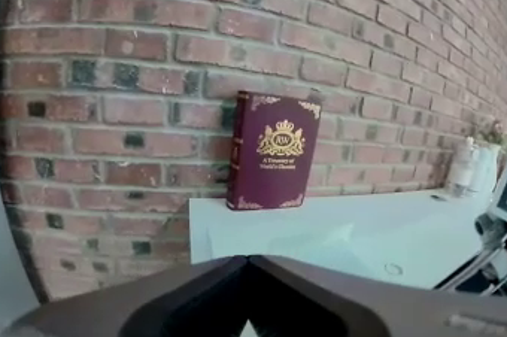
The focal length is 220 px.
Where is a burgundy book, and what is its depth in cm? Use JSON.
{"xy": [275, 128], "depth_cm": 39.1}
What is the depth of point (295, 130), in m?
0.405
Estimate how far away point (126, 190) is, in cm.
39.7
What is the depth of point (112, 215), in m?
0.401
